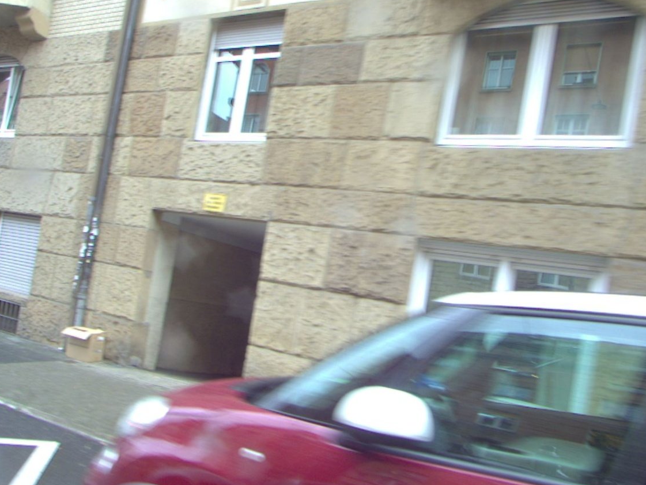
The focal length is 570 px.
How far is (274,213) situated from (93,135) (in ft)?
13.4

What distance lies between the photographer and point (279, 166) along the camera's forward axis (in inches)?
303

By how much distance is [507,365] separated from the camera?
5.58 ft

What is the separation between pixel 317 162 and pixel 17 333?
6511 millimetres

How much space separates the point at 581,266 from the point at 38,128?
9.32 metres

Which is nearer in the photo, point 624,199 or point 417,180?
point 624,199

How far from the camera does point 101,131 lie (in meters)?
9.57

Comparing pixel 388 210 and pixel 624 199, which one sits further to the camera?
pixel 388 210

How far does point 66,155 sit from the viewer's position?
389 inches

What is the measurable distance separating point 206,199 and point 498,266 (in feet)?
13.6

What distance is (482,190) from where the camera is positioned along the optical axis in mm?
6357

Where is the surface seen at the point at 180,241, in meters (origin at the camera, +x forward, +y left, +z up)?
(9.89, 2.51, 0.02)

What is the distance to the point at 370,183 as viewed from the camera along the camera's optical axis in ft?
23.0

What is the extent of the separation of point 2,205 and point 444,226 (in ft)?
27.6

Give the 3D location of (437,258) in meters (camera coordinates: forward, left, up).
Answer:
(6.74, -1.34, -0.19)

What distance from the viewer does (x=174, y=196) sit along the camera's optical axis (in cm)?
855

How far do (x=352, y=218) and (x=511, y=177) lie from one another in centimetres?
188

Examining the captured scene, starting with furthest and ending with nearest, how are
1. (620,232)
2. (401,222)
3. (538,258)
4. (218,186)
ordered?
(218,186), (401,222), (538,258), (620,232)

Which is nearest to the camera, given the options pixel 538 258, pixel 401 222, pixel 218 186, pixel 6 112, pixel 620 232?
pixel 620 232

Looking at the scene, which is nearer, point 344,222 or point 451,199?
point 451,199

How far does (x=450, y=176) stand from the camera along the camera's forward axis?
21.5 feet

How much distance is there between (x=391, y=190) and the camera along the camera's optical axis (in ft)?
22.6

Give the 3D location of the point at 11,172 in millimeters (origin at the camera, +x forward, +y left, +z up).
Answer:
(10556, 5840, 1260)
